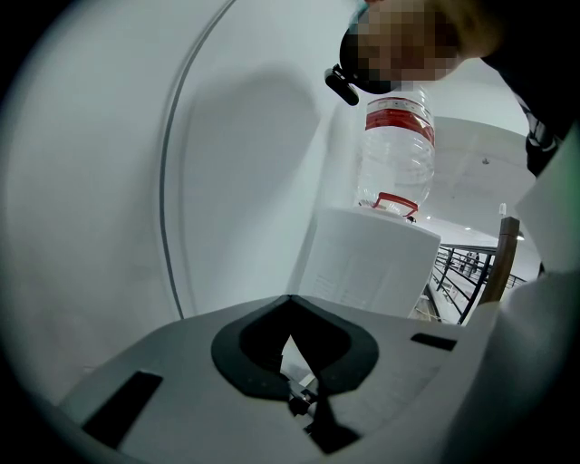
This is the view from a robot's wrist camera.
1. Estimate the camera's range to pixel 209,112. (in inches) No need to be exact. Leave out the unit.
5
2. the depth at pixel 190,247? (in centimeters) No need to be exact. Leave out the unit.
16
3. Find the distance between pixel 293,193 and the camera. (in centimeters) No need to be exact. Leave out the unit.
27
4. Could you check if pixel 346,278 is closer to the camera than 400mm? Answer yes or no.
yes
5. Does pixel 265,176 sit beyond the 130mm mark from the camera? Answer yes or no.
yes
